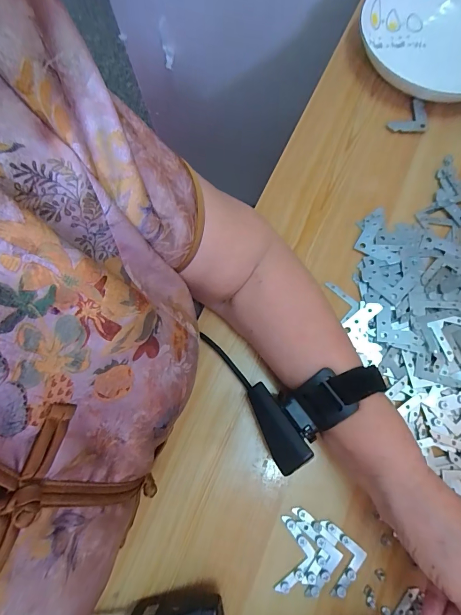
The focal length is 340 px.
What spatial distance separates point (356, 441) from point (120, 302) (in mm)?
180

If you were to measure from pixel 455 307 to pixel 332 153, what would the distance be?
226mm

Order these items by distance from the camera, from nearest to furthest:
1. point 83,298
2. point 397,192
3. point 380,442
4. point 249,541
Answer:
point 83,298 → point 380,442 → point 249,541 → point 397,192

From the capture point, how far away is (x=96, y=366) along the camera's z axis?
0.166 meters

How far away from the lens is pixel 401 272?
1.119 feet

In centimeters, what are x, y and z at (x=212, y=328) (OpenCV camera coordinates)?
(-1.7, 2.1, 32.8)

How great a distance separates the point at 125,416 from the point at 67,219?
10.6cm

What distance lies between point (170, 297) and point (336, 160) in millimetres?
290

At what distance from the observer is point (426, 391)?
0.305 metres

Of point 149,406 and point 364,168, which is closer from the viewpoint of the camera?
point 149,406

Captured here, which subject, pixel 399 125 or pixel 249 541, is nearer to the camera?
pixel 249 541

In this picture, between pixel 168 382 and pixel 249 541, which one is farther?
pixel 249 541

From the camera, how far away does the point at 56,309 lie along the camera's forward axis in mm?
149

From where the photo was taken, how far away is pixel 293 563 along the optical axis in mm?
271

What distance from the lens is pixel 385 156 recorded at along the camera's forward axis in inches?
15.49

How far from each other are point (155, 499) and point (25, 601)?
14.0 centimetres

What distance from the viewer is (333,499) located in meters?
0.289

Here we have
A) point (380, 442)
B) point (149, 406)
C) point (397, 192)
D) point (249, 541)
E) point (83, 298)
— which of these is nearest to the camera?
point (83, 298)

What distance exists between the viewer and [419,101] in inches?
16.30

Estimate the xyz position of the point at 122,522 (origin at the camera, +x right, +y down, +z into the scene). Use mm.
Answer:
(-67, 134, 208)

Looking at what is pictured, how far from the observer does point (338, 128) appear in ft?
1.406

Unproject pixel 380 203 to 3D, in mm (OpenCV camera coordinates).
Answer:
(166, -115, 372)

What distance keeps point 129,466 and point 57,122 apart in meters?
0.185
